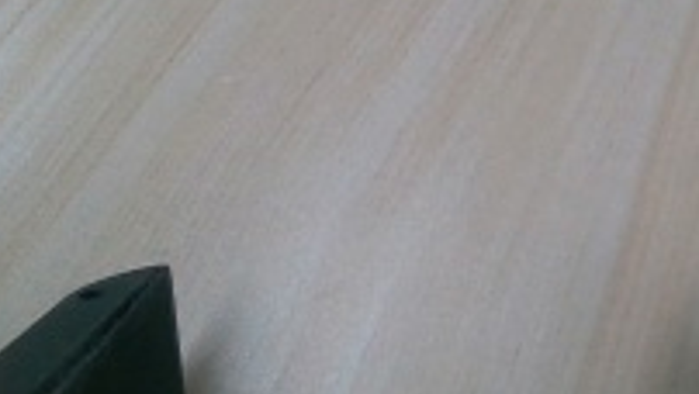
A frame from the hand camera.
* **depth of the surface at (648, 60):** 134 mm
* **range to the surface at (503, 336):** 106 mm
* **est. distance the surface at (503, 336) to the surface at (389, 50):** 58 mm
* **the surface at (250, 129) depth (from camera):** 130 mm
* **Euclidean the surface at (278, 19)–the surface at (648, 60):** 68 mm
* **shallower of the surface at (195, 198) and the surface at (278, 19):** The surface at (195, 198)
